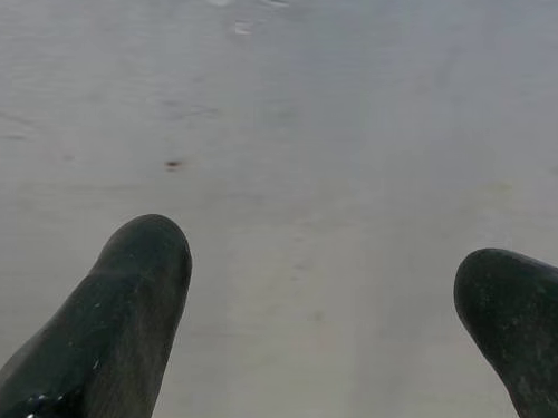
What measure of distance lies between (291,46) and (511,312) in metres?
0.331

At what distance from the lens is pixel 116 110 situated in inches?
15.61

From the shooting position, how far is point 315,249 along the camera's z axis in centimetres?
50.4

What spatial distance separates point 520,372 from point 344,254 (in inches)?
17.16

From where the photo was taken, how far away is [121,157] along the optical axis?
1.385 feet

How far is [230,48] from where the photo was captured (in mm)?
372

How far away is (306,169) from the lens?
44.5 cm

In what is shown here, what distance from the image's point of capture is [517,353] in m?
0.078

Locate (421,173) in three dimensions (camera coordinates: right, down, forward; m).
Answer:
(0.143, -0.036, 0.454)

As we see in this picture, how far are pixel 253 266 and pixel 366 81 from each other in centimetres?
23.5

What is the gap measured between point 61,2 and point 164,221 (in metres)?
0.317

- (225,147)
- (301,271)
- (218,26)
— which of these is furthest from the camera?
(301,271)

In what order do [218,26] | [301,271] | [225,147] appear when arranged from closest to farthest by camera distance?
[218,26]
[225,147]
[301,271]

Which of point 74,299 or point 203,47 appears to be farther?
point 203,47

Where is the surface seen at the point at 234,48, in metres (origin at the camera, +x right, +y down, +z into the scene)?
(-0.035, -0.129, 0.372)

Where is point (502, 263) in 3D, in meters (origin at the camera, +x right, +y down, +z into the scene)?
(0.046, 0.011, 0.090)

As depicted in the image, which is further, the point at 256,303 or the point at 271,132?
the point at 256,303

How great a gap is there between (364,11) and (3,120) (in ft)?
1.020

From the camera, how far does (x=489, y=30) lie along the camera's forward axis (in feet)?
1.232

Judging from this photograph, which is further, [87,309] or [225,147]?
[225,147]

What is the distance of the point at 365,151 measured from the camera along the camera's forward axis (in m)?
0.436

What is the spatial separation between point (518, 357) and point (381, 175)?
15.17 inches

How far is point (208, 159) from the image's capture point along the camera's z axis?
0.431 metres
